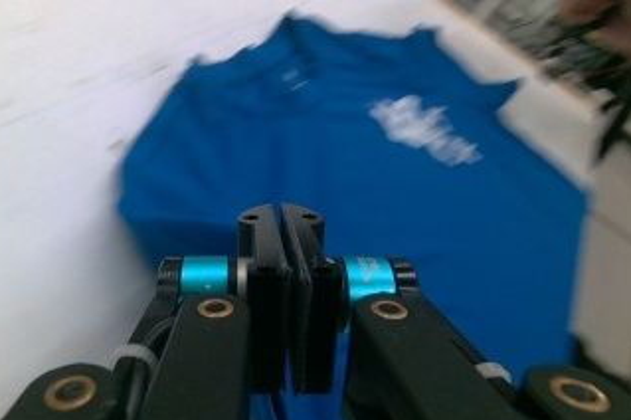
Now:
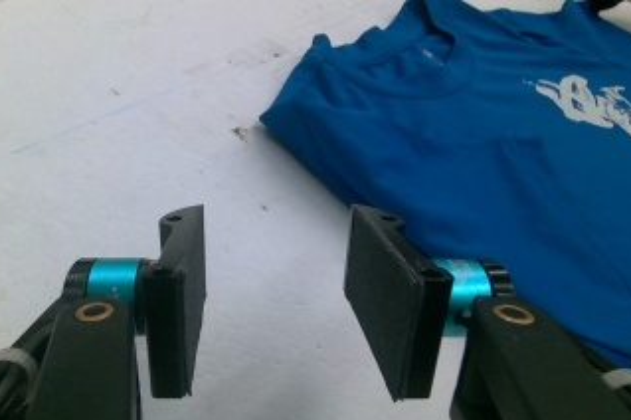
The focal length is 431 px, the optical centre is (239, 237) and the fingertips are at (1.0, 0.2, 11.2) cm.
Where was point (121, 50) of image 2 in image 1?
[9, 59]
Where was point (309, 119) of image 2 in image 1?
[181, 137]
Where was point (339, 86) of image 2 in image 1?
[209, 105]
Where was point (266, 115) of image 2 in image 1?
[143, 132]
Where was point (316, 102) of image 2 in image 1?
[189, 120]
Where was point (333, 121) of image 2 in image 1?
[202, 139]
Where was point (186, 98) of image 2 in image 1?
[70, 111]
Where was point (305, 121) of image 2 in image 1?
[177, 139]
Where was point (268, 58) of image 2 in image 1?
[151, 72]
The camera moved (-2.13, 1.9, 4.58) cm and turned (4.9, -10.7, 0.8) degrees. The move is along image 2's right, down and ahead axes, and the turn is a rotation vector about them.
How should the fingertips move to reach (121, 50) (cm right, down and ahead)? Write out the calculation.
Match in image 1: (9, 59)
Lens distortion: small
Without the rotation = (9, 59) rotated by (-4.9, 10.7, -0.8) degrees = (107, 115)
Parallax in y = 115 - 50 = 65 px
Pixels from centre = 115 - 237 = -122 px
Depth = (focal length * move down - pixels from centre * move ahead) / parallax = (431 * 1.9 - (-122) * 4.58) / 65 = (818.9 - (-558.76)) / 65 = 1377.66 / 65 = 21.2 cm
Right of the camera = (x - centre x) * depth / focal length = (121 - 239) * 21.2 / 431 = -5.8 cm
Down from the camera = (y - centre y) * depth / focal length = (50 - 237) * 21.2 / 431 = -9.2 cm
Offset = (right, down, depth) - fingertips = (-5.8, -9.2, 21.2) - (1.0, 0.2, 11.2) = (-6.8, -9.4, 10.0) cm
Would closing now pinch that exact spot? no
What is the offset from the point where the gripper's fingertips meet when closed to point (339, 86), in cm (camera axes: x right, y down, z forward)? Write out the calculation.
Match in image 1: (209, 105)
Lens distortion: small
Without the rotation = (209, 105) rotated by (-4.9, 10.7, -0.8) degrees = (288, 144)
Parallax in y = 144 - 86 = 58 px
Pixels from centre = 144 - 237 = -93 px
Depth = (focal length * move down - pixels from centre * move ahead) / parallax = (431 * 1.9 - (-93) * 4.58) / 58 = (818.9 - (-425.94)) / 58 = 1244.84 / 58 = 21.5 cm
Right of the camera = (x - centre x) * depth / focal length = (339 - 239) * 21.5 / 431 = 5.0 cm
Down from the camera = (y - centre y) * depth / focal length = (86 - 237) * 21.5 / 431 = -7.5 cm
Offset = (right, down, depth) - fingertips = (5.0, -7.5, 21.5) - (1.0, 0.2, 11.2) = (4.0, -7.7, 10.3) cm
Would closing now pinch that exact spot? no
